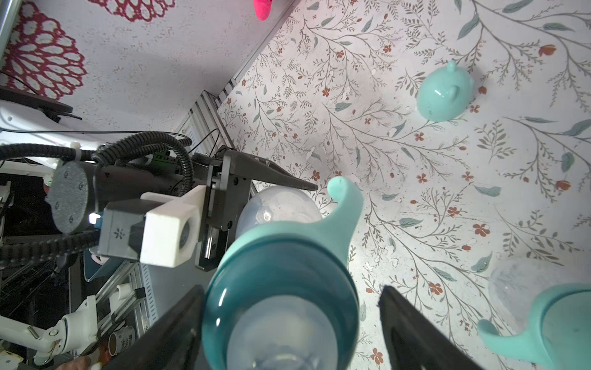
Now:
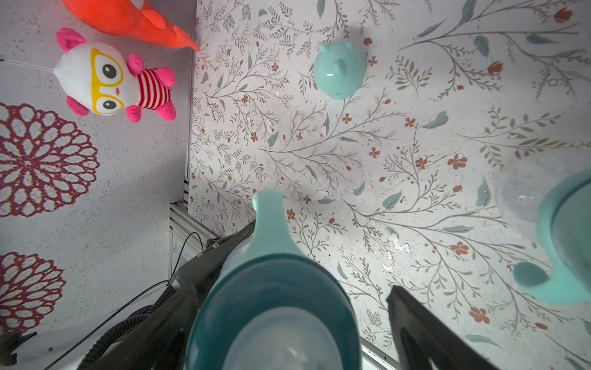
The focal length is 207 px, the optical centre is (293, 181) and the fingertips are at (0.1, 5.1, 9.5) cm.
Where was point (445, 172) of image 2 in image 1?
[466, 230]
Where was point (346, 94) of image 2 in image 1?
[434, 117]
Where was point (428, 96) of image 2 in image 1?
[497, 167]
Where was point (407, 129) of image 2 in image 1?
[461, 180]
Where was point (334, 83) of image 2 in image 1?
[437, 101]
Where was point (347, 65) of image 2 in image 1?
[458, 96]
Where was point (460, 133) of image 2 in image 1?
[499, 212]
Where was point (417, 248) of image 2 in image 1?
[403, 267]
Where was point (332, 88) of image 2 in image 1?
[431, 104]
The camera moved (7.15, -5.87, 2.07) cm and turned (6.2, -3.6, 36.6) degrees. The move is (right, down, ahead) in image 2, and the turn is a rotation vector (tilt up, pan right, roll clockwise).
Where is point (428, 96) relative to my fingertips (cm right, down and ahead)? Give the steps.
In image 1: (497, 167)
Lens distortion: small
Corrected for the turn = (497, 167) rotated by (-6.2, 3.6, -36.6) degrees = (471, 62)
Disparity in x = 471 − 428 = 43 px
Pixels from centre = 471 − 293 = 178 px
Depth = (focal length × move right − pixels from centre × move ahead) / disparity = (207 × 7.15 − 178 × 2.07) / 43 = (1480.05 − 368.46) / 43 = 1111.59 / 43 = 25.9 cm
Right of the camera ≈ 17.0 cm
Down from the camera ≈ -9.9 cm
Offset = (right, down, depth) − fingertips = (17.0, -9.9, 25.9) − (0.1, 5.1, 9.5) = (16.9, -15.0, 16.4) cm
If I closed now, would that point be between the fingertips? no
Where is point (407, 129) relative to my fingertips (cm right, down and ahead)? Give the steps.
In image 1: (461, 180)
Lens distortion: small
Corrected for the turn = (461, 180) rotated by (-6.2, 3.6, -36.6) degrees = (450, 94)
Disparity in x = 450 − 407 = 43 px
Pixels from centre = 450 − 293 = 157 px
Depth = (focal length × move right − pixels from centre × move ahead) / disparity = (207 × 7.15 − 157 × 2.07) / 43 = (1480.05 − 324.99) / 43 = 1155.06 / 43 = 26.9 cm
Right of the camera ≈ 14.8 cm
Down from the camera ≈ -6.3 cm
Offset = (right, down, depth) − fingertips = (14.8, -6.3, 26.9) − (0.1, 5.1, 9.5) = (14.7, -11.4, 17.4) cm
If I closed now, would that point be between the fingertips? no
